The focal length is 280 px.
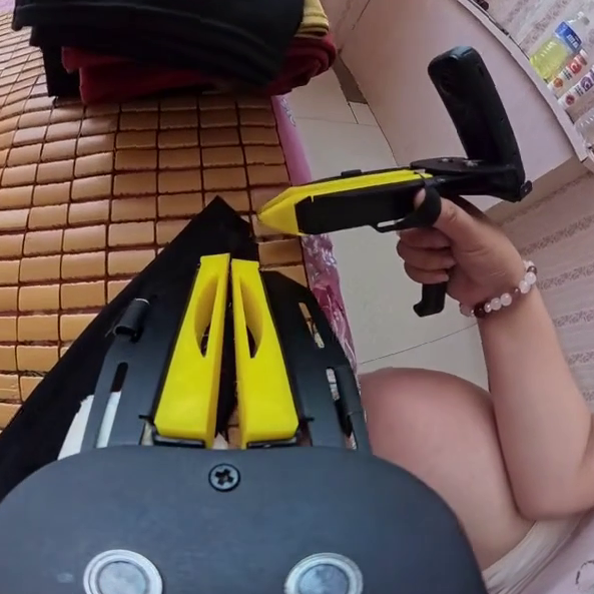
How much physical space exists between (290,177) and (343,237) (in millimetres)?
800

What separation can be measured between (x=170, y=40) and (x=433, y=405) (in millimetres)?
440

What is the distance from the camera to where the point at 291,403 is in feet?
0.238

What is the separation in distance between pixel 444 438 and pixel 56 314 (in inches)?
16.17

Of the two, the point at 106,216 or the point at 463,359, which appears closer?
the point at 106,216

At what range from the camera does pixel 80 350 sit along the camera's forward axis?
0.192 m

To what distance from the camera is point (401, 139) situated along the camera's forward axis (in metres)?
1.205

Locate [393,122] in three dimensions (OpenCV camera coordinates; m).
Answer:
(0.517, -0.831, 1.203)

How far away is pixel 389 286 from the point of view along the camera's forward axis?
1113mm

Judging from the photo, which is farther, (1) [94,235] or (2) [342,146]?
(2) [342,146]

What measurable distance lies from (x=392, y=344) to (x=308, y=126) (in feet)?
3.255

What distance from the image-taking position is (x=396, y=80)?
1.076m

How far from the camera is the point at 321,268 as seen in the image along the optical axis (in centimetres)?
30.4

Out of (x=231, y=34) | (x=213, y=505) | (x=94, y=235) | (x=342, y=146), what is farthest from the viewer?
(x=342, y=146)

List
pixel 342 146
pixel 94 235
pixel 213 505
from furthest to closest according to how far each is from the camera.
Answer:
pixel 342 146 > pixel 94 235 > pixel 213 505

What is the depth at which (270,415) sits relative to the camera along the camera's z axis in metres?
0.069

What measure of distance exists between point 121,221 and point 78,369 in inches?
5.71

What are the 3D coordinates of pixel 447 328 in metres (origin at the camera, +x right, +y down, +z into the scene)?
(0.670, 0.150, 1.185)

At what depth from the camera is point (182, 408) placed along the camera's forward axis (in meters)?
0.064

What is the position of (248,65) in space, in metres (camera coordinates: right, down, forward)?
(-0.032, -0.196, 0.186)

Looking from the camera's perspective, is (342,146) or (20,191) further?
(342,146)

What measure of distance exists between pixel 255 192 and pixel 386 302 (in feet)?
3.010

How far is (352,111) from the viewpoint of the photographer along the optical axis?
1.241m
